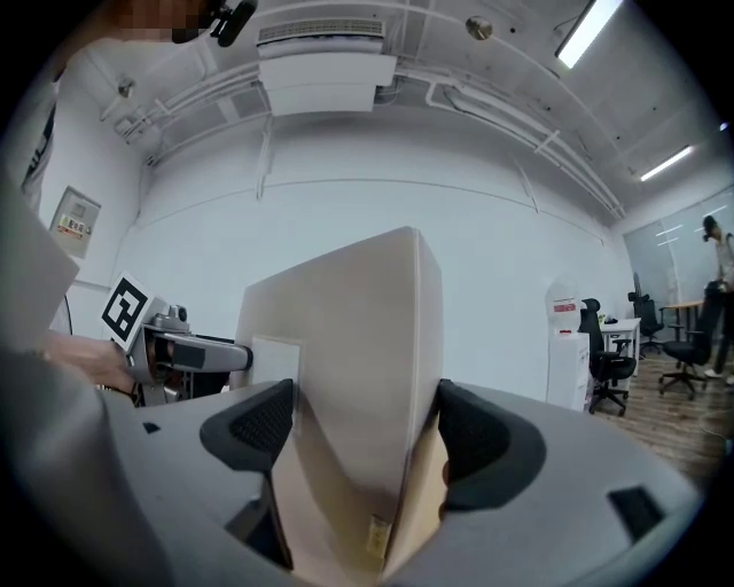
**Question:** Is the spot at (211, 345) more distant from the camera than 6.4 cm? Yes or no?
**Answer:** yes

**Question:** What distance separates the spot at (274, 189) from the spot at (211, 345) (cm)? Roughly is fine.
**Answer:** 130

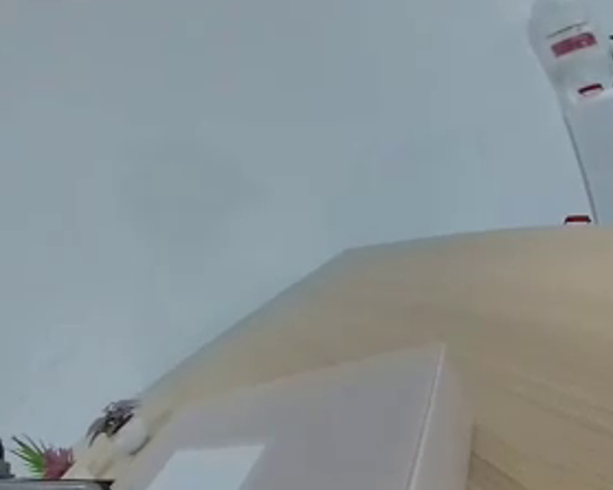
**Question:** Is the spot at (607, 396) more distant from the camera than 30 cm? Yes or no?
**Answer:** no

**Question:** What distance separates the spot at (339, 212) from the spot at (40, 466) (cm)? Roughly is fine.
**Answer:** 92

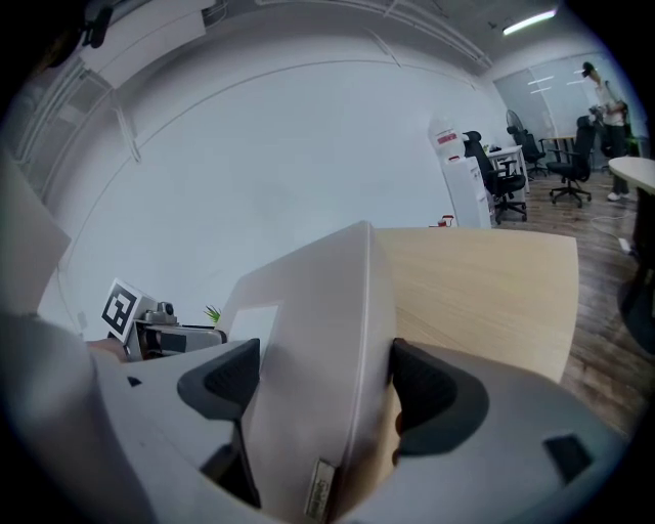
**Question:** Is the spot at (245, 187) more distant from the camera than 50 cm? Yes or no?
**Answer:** yes

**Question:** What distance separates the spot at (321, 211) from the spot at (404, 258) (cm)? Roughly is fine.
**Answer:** 70

